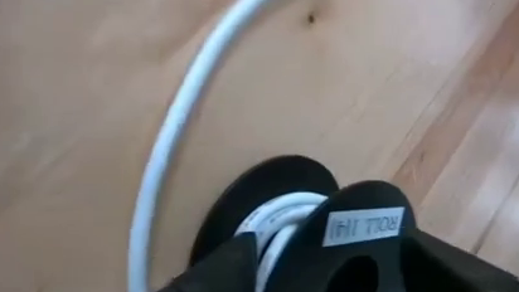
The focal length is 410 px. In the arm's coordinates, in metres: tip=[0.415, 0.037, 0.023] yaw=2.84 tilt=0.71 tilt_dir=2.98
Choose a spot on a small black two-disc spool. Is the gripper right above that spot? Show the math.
Small black two-disc spool: at (330, 291)
Where the gripper would land: (324, 245)
Offset right in the image ≈ 0.004 m
Offset up in the image ≈ -0.017 m
Image right, in the arm's axes = (cos(yaw), sin(yaw)) = (cos(2.84), sin(2.84)) = (-0.955, 0.297)
Image up, in the arm's axes = (-sin(yaw), cos(yaw)) = (-0.297, -0.955)
Move = offset right × image right + offset up × image up = 0.004 × (-0.955, 0.297) + (-0.017) × (-0.297, -0.955) = (0.001, 0.017) m
New position = tip + move = (0.415, 0.037) + (0.001, 0.017) = (0.416, 0.054) m
Distance to move = √(0.001² + 0.017²) = 0.017 m
Lined up (within 0.02 m)? 0.017 < 0.02, so yes
